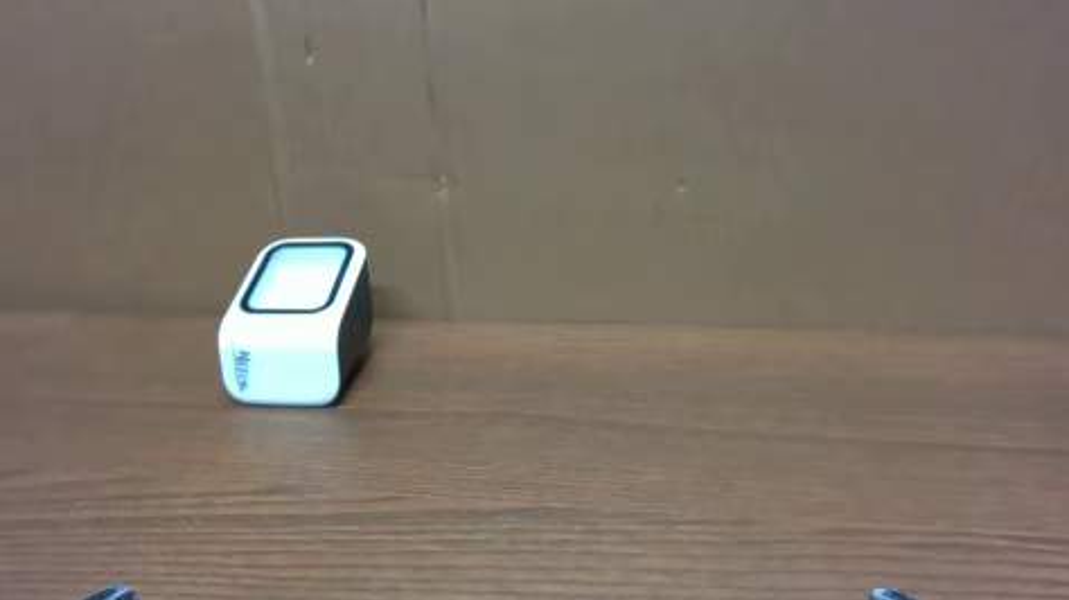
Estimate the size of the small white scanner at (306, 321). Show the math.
Real size ≈ 11.0 cm
Edges: (222, 321), (370, 321)
Size in pixels = 370 - 222 = 148 px
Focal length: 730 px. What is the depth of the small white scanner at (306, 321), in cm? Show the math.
Distance from the camera = focal length × real size / size in pixels = 730 × 11.0 / 148 = 54.3 cm
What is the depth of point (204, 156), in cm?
64.8
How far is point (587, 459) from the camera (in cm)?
45.2
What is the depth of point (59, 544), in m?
0.40
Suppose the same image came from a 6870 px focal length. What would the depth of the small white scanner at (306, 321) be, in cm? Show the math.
Distance from the camera = focal length × real size / size in pixels = 6870 × 11.0 / 148 = 510.6 cm
